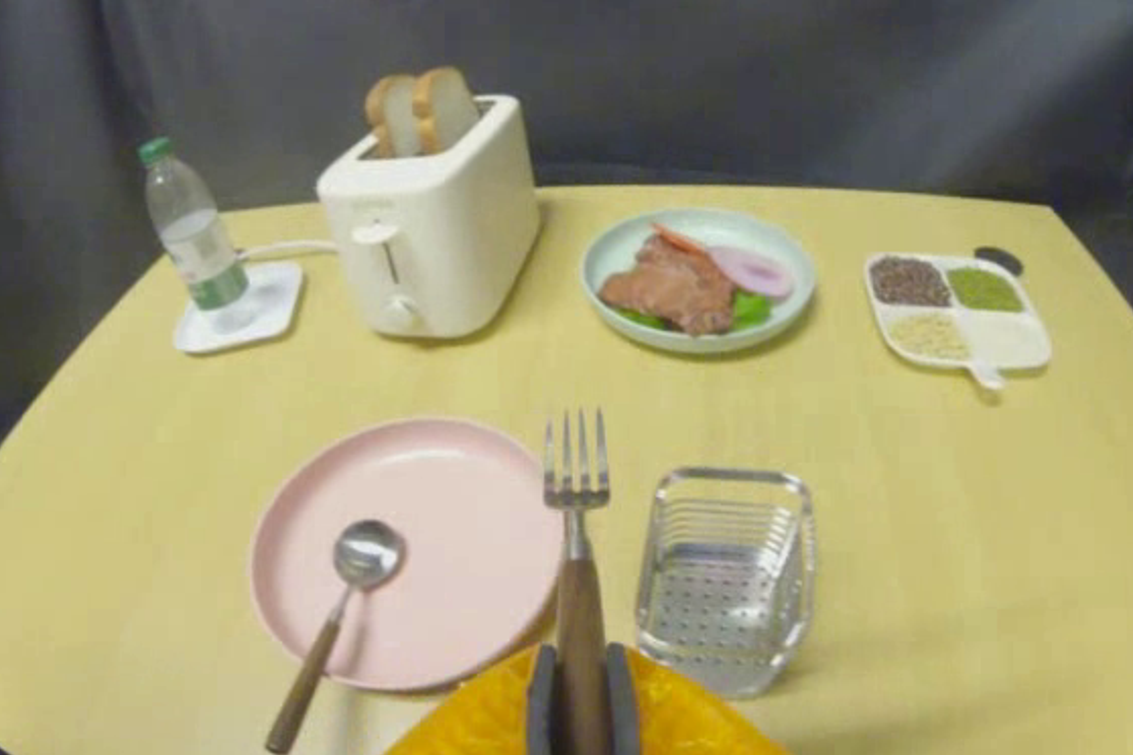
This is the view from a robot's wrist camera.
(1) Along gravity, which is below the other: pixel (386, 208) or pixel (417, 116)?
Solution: Pixel (386, 208).
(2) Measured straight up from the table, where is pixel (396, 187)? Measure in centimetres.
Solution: Approx. 17.2 cm.
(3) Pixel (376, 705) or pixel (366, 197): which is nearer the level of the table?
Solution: Pixel (376, 705).
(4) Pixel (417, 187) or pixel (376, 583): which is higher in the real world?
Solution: Pixel (417, 187).
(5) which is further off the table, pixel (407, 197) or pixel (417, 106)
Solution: Pixel (417, 106).
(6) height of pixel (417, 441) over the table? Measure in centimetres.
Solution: Approx. 1.6 cm.
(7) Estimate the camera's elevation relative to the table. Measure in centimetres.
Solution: Approx. 36.5 cm.
